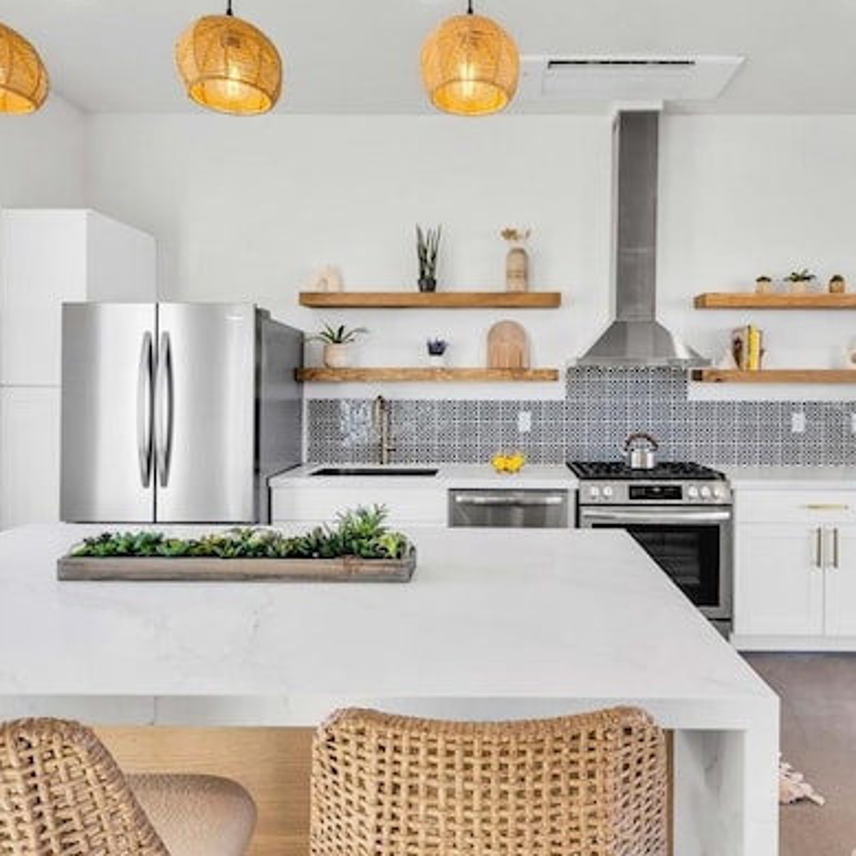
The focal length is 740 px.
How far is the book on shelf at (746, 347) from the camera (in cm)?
419.1
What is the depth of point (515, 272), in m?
4.20
